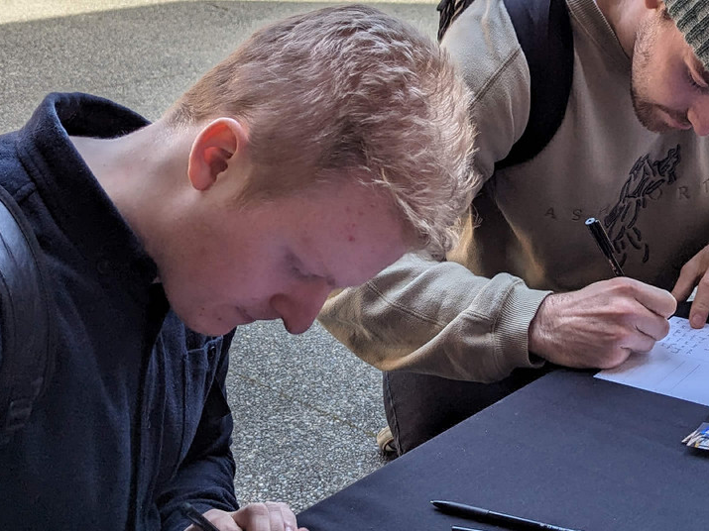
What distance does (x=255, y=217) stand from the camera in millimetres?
1126

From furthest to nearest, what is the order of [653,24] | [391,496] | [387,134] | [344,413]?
1. [344,413]
2. [653,24]
3. [391,496]
4. [387,134]

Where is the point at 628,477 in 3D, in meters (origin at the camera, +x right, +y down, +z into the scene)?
(0.31, 0.24, 1.35)

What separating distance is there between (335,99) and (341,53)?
0.05 m

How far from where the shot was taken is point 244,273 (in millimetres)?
1168

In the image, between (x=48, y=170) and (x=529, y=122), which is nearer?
(x=48, y=170)

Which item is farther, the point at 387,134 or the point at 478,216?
the point at 478,216

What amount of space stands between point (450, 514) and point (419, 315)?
0.55 meters

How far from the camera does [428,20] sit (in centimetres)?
724

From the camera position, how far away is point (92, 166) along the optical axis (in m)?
1.20

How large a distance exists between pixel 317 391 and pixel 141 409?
86.5 inches

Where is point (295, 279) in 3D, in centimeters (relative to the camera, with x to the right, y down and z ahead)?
(-6, 1, 118)

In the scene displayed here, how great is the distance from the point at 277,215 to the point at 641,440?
22.7 inches

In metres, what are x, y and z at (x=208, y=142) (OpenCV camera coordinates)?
(-0.13, -0.11, 1.11)

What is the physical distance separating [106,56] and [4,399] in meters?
5.78

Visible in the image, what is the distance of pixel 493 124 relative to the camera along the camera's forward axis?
6.00 ft

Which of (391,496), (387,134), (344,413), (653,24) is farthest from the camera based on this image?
(344,413)

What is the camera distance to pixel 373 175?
111cm

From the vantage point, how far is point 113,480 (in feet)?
3.92

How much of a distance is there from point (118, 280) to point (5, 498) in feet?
0.73

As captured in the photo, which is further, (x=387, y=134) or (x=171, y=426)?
(x=171, y=426)

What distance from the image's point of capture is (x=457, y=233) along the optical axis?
133 cm

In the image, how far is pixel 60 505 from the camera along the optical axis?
1.13m
